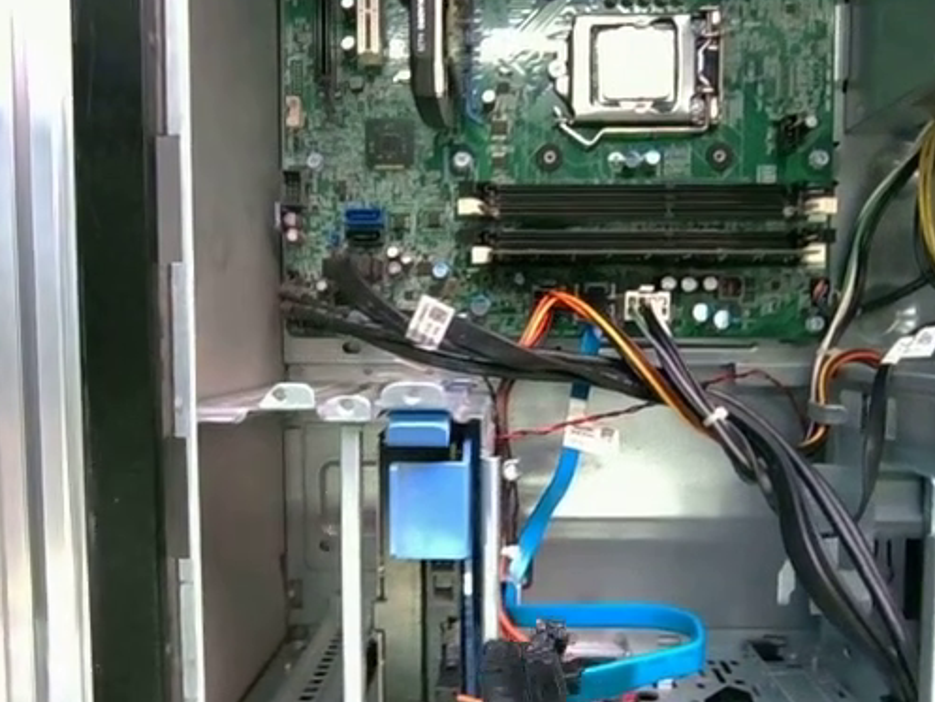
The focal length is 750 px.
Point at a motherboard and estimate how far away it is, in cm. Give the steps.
Pixel: (578, 106)
Edge pixels: (285, 129), (832, 129)
Apparent size = 832 - 285 = 547 px
Real size ~ 24.2 cm
Depth = focal length * real size / apparent size = 750 * 24.2 / 547 = 33.2 cm
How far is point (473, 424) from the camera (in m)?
0.21
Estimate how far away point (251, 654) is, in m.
0.29
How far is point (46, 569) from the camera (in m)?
0.37
